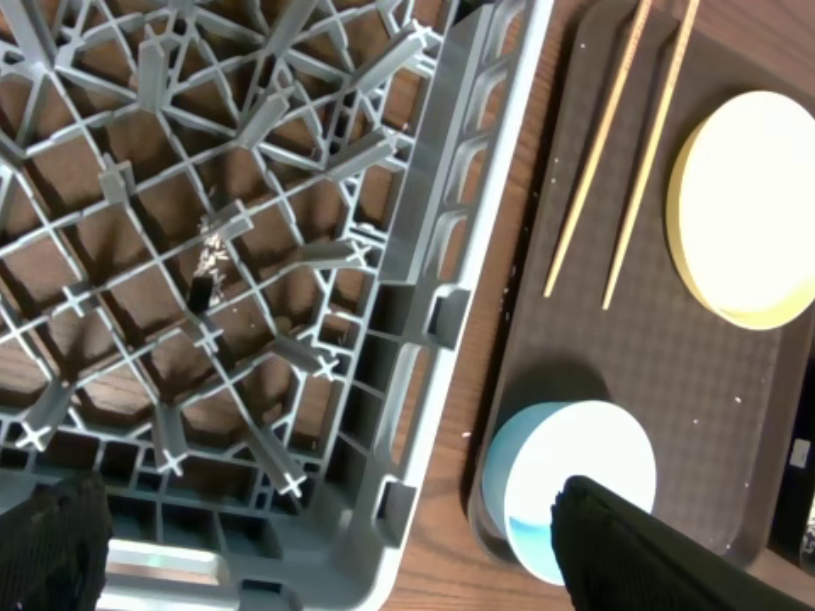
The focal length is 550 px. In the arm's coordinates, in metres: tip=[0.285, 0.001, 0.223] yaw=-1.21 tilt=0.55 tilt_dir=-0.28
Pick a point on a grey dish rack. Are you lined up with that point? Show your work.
Grey dish rack: pixel (289, 543)
Spot straight below the gripper: (192, 355)
Gap right in the image ≈ 0.047 m
Gap up in the image ≈ -0.098 m
Image right, in the arm's axes = (cos(yaw), sin(yaw)) = (cos(-1.21), sin(-1.21)) = (0.353, -0.936)
Image up, in the arm's axes = (-sin(yaw), cos(yaw)) = (0.936, 0.353)
Move = gap right × image right + gap up × image up = 0.047 × (0.353, -0.936) + (-0.098) × (0.936, 0.353) = (-0.075, -0.079) m
Target = tip + move = (0.285, 0.001) + (-0.075, -0.079) = (0.210, -0.078) m
Length of the move = √((-0.075)² + (-0.079)²) = 0.109 m
Lined up (within 0.02 m)? 0.109 ≥ 0.02, so no
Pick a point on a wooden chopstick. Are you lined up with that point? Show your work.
Wooden chopstick: pixel (632, 202)
Spot straight below the gripper: (192, 355)
Gap right in the image ≈ 0.314 m
Gap up in the image ≈ 0.106 m
Image right, in the arm's axes = (cos(yaw), sin(yaw)) = (cos(-1.21), sin(-1.21)) = (0.353, -0.936)
Image up, in the arm's axes = (-sin(yaw), cos(yaw)) = (0.936, 0.353)
Move = gap right × image right + gap up × image up = 0.314 × (0.353, -0.936) + 0.106 × (0.936, 0.353) = (0.210, -0.256) m
Target = tip + move = (0.285, 0.001) + (0.210, -0.256) = (0.495, -0.255) m
Length of the move = √(0.210² + (-0.256)²) = 0.331 m
Lined up (within 0.02 m)? 0.331 ≥ 0.02, so no
